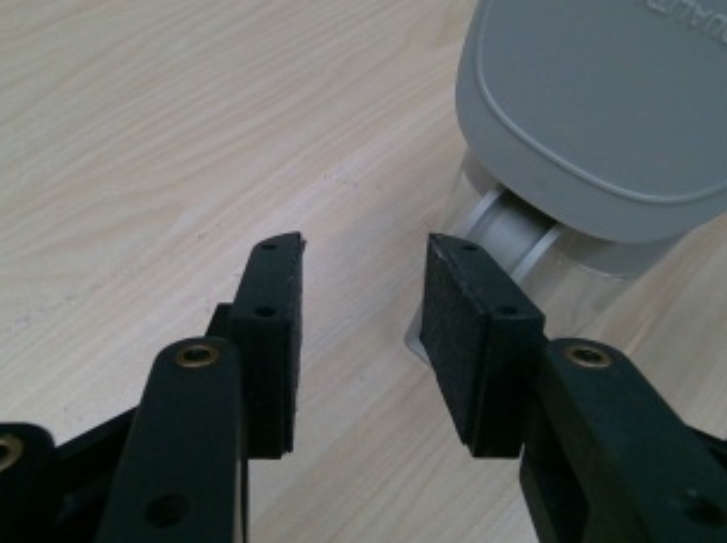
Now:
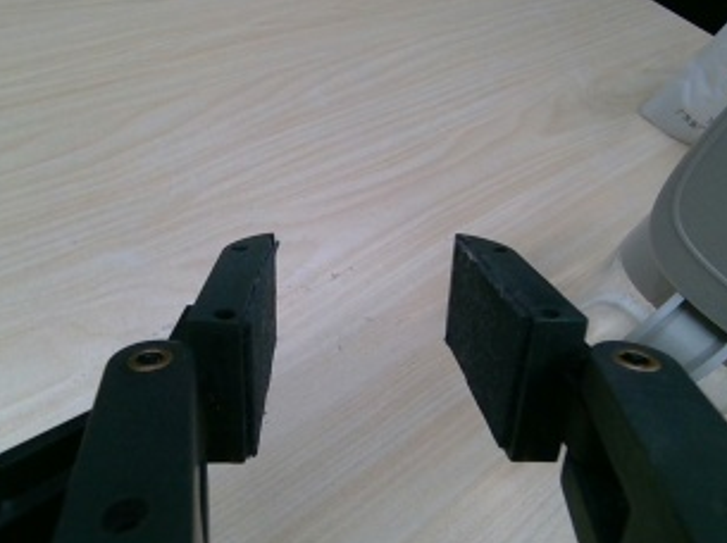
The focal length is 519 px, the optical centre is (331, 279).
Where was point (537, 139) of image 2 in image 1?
[425, 54]
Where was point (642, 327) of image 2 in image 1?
[462, 231]
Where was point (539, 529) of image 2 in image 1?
[427, 461]
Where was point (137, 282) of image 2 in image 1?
out of view
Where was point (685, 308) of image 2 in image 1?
[509, 202]
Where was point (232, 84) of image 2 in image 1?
[87, 53]
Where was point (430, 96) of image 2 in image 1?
[306, 28]
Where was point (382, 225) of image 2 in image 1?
[253, 173]
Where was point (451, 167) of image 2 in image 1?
[330, 100]
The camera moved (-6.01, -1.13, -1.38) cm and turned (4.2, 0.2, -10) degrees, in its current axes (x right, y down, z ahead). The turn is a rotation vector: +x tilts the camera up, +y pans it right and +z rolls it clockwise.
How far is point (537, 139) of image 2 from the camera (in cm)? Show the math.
In image 1: (425, 54)
Lens distortion: small
Without the rotation = (425, 54) rotated by (-4.2, -0.2, 10) degrees = (454, 117)
Parallax in x = 454 - 537 = -83 px
Pixels from centre = 454 - 331 = 123 px
Depth = (focal length * move right - pixels from centre * move ahead) / parallax = (519 * (-6.01) - 123 * (-1.38)) / (-83) = (-3119.19 - (-169.74)) / (-83) = -2949.45 / (-83) = 35.5 cm
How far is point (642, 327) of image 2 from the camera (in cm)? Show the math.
In image 1: (462, 231)
Lens distortion: small
Without the rotation = (462, 231) rotated by (-4.2, -0.2, 10) degrees = (463, 292)
Parallax in x = 463 - 642 = -179 px
Pixels from centre = 463 - 331 = 132 px
Depth = (focal length * move right - pixels from centre * move ahead) / parallax = (519 * (-6.01) - 132 * (-1.38)) / (-179) = (-3119.19 - (-182.16)) / (-179) = -2937.03 / (-179) = 16.4 cm
